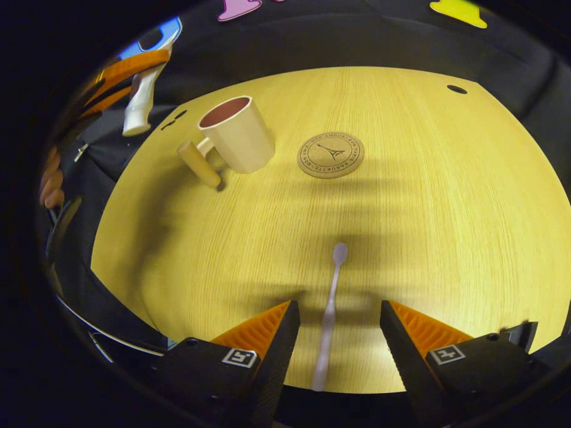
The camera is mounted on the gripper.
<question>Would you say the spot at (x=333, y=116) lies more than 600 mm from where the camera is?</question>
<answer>No</answer>
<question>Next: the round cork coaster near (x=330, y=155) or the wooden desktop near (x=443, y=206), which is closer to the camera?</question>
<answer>The wooden desktop</answer>
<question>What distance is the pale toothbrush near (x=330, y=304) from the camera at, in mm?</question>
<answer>163 mm</answer>
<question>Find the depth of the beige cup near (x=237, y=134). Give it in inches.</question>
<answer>8.9 in</answer>
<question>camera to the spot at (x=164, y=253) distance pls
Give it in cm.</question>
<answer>27.1 cm</answer>
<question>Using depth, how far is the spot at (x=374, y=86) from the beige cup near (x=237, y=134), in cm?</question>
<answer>32.7 cm</answer>
